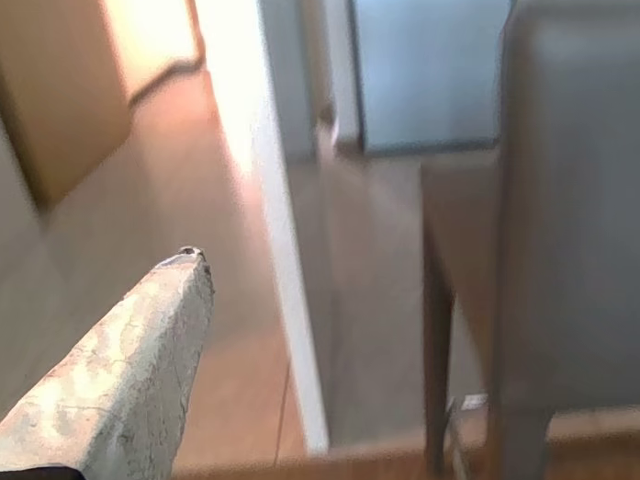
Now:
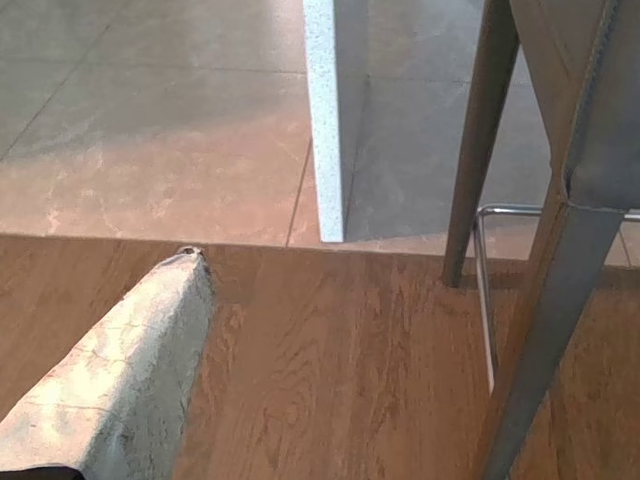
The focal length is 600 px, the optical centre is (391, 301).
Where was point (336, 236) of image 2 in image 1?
[322, 445]
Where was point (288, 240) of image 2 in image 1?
[277, 456]
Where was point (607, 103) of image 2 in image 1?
[508, 348]
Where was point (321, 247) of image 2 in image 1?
[309, 458]
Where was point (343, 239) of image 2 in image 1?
[329, 448]
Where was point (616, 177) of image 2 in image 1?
[530, 396]
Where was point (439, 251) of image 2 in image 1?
[419, 445]
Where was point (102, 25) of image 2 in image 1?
[93, 277]
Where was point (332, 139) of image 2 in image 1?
[309, 360]
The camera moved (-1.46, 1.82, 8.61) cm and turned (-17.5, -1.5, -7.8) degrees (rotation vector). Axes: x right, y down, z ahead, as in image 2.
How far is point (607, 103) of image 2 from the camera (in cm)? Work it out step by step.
Match in image 1: (508, 348)
Lens distortion: small
With the camera's turn undone = (508, 348) rotated by (17.5, 1.5, 7.8) degrees = (532, 180)
Disparity in y = 180 - 103 = 77 px
Pixels from centre = 180 - 301 = -121 px
Depth = (focal length · move down - pixels from centre · move ahead) / disparity = (600 · 1.82 - (-121) · 8.61) / 77 = (1092 - (-1041.81)) / 77 = 2133.81 / 77 = 27.7 cm
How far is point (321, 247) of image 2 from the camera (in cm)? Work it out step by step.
Match in image 1: (309, 458)
Lens distortion: small
With the camera's turn undone = (309, 458) rotated by (17.5, 1.5, 7.8) degrees = (320, 261)
Disparity in y = 261 - 247 = 14 px
Pixels from centre = 261 - 301 = -40 px
Depth = (focal length · move down - pixels from centre · move ahead) / disparity = (600 · 1.82 - (-40) · 8.61) / 14 = (1092 - (-344.4)) / 14 = 1436.4 / 14 = 102.6 cm
